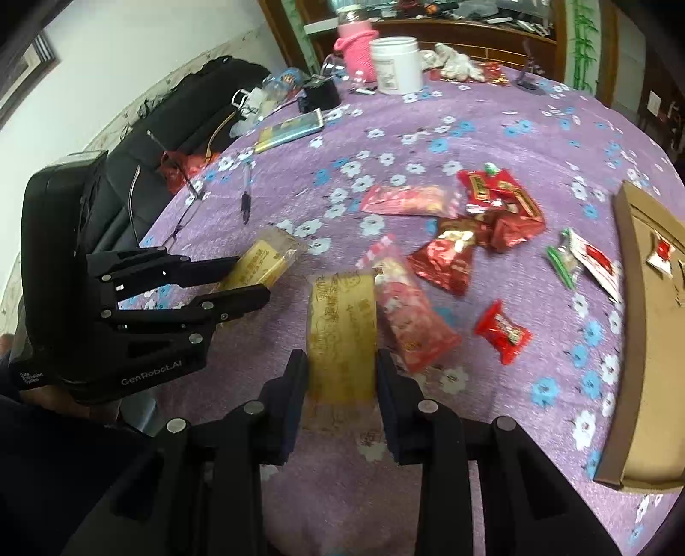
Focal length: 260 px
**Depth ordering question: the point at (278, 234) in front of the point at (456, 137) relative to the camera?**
Yes

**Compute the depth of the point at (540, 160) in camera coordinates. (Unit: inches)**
8.8 in

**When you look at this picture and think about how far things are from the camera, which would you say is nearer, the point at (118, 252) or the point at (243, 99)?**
The point at (118, 252)

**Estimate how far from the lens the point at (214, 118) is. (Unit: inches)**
37.7 in

